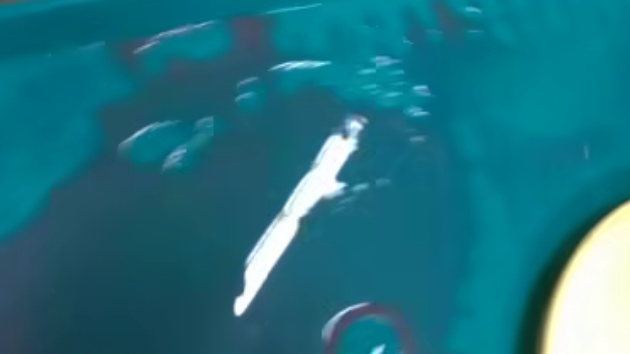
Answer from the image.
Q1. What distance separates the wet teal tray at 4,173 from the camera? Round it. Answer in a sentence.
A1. The wet teal tray at 4,173 is at a depth of 22cm.

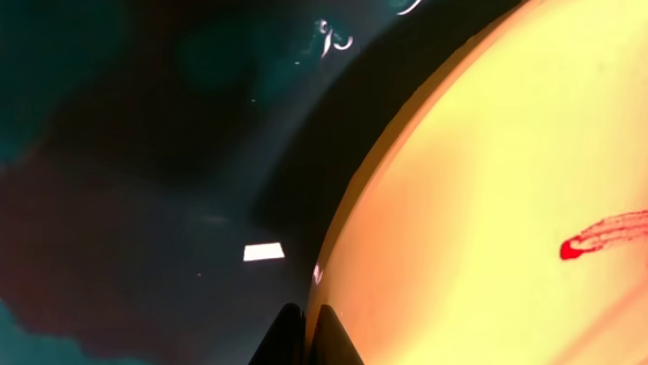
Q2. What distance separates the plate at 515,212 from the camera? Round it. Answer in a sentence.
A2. The plate at 515,212 is at a depth of 11cm.

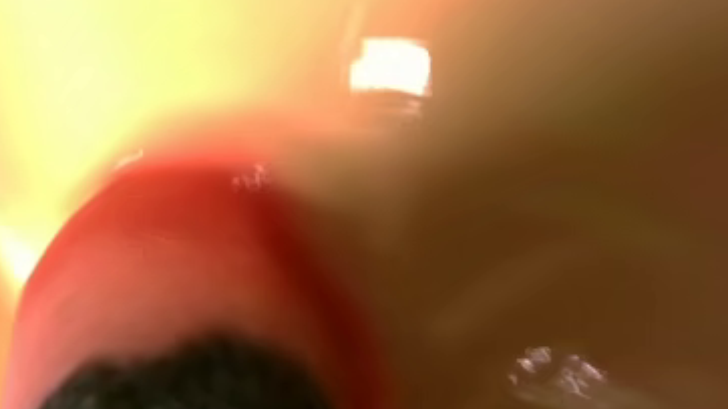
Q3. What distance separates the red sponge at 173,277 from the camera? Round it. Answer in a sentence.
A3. The red sponge at 173,277 is at a depth of 8cm.

